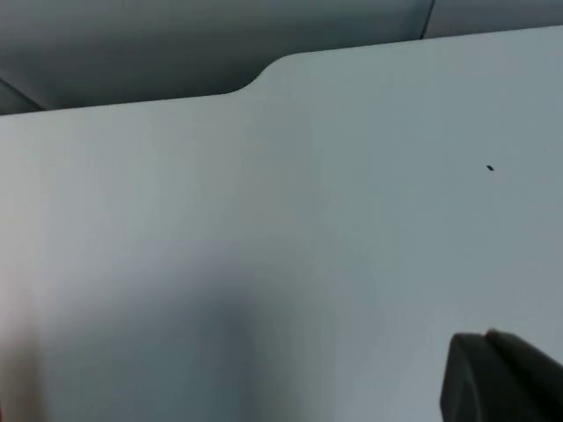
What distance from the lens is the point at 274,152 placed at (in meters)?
0.452

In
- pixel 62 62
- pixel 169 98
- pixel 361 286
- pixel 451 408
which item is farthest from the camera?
pixel 169 98

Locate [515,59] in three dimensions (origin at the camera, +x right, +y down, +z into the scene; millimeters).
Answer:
(193, -138, 447)

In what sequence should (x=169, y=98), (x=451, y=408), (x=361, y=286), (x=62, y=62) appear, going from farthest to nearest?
(x=169, y=98)
(x=62, y=62)
(x=361, y=286)
(x=451, y=408)

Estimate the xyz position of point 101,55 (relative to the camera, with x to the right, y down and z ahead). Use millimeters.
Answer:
(-165, -158, 499)

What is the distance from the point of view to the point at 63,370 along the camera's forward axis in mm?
434

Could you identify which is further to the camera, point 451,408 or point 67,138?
point 67,138

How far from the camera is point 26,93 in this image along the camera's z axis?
55.0 centimetres

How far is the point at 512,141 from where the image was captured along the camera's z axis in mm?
434

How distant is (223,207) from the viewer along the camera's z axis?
44.8 centimetres

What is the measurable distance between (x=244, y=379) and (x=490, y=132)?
279 millimetres

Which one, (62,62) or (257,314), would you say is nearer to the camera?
(257,314)

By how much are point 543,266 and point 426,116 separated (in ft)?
0.490

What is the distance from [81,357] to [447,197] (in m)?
0.321

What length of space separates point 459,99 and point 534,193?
97 mm

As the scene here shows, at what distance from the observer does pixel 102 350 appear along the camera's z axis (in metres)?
0.434

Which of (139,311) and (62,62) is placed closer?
(139,311)

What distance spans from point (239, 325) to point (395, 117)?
0.703 feet

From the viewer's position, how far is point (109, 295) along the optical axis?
44.2 centimetres

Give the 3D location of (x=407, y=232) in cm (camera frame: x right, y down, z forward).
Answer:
(10.2, 0.5, 42.8)

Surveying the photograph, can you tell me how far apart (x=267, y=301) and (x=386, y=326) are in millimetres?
95

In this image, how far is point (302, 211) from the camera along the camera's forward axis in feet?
1.445

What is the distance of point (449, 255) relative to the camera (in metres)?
0.422
